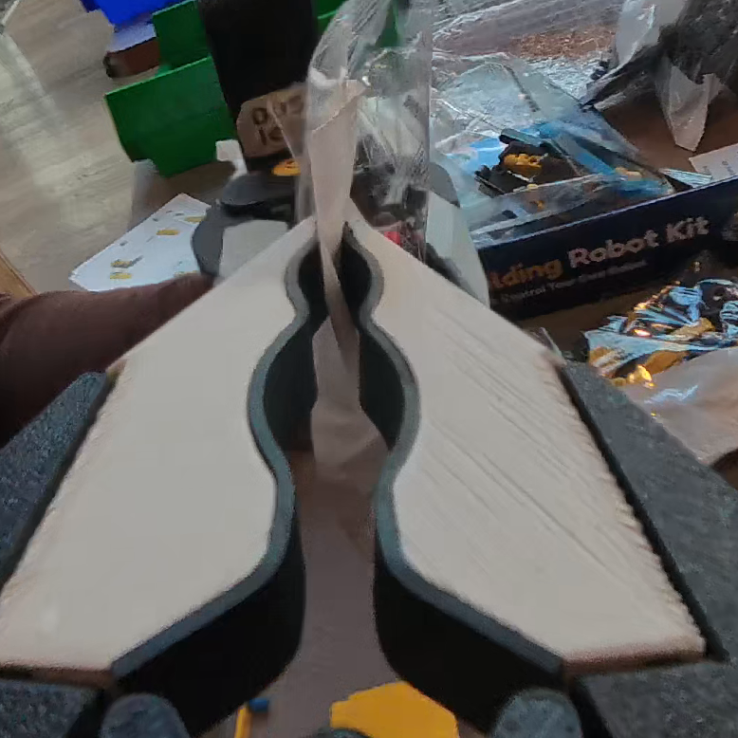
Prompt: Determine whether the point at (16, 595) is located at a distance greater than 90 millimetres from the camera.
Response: No.

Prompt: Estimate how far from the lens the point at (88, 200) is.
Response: 2568 millimetres.

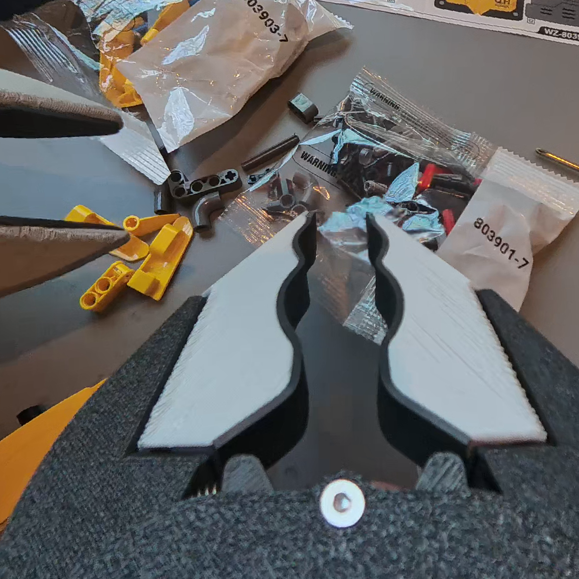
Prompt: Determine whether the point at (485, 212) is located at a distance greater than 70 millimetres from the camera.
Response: Yes.

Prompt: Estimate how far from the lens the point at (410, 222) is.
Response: 164 millimetres.

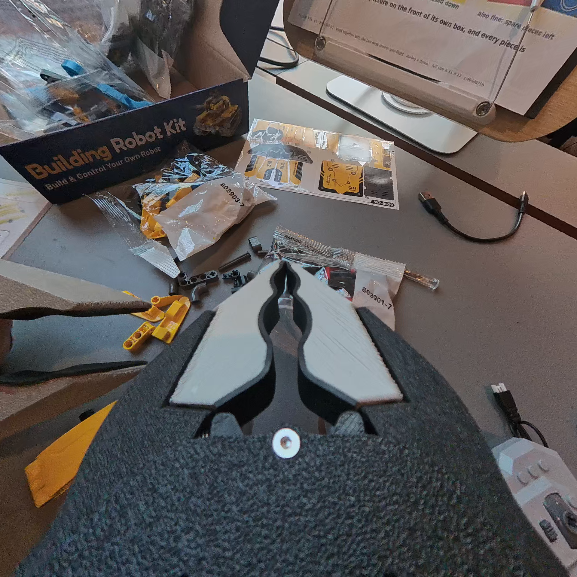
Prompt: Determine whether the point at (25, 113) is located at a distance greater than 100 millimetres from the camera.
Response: Yes.

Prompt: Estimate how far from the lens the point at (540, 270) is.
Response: 245 millimetres.

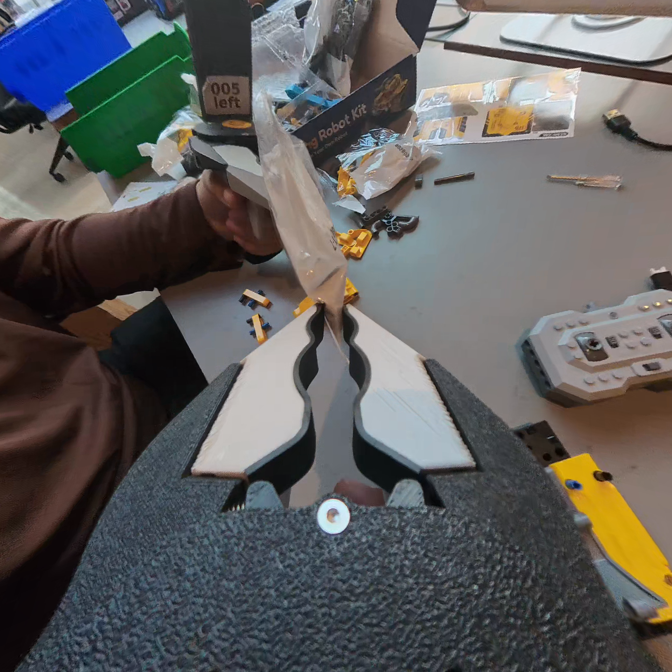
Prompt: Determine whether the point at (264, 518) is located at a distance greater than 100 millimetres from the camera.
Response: No.

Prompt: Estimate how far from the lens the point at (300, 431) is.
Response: 72 millimetres.

